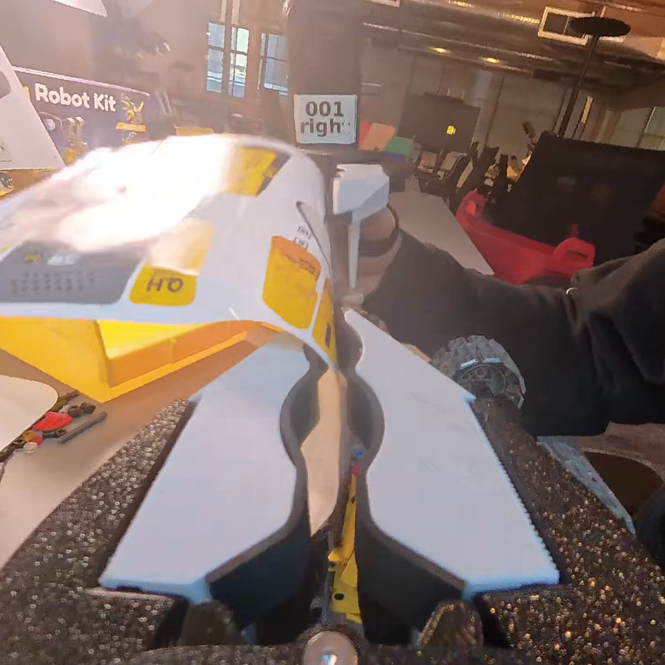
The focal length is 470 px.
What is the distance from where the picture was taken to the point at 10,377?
1.285 ft

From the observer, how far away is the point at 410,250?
0.388 meters

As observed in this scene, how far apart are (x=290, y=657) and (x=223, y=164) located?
159 mm

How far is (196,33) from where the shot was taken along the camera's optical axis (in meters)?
3.580

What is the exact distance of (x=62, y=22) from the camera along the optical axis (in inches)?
24.74

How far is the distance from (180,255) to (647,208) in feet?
4.604

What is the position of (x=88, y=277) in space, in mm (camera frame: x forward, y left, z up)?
(124, 62, 14)

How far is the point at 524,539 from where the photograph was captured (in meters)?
0.067

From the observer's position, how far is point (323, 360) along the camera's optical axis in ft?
0.382

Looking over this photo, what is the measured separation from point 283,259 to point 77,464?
0.269 metres

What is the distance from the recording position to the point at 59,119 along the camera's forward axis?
617 millimetres

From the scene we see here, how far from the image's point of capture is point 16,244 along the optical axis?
0.143 metres

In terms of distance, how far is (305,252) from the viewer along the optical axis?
0.459 feet

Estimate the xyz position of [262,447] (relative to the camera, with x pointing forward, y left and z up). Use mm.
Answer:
(84, 12, -21)

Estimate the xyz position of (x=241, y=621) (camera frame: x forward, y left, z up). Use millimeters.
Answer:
(69, 14, -44)
